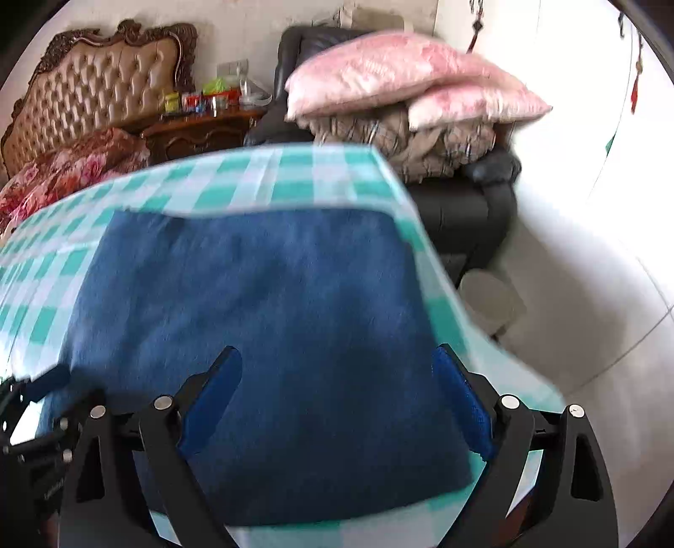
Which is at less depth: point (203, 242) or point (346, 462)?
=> point (346, 462)
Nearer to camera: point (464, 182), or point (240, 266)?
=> point (240, 266)
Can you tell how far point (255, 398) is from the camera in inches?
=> 5.1
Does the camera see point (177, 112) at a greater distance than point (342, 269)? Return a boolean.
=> True
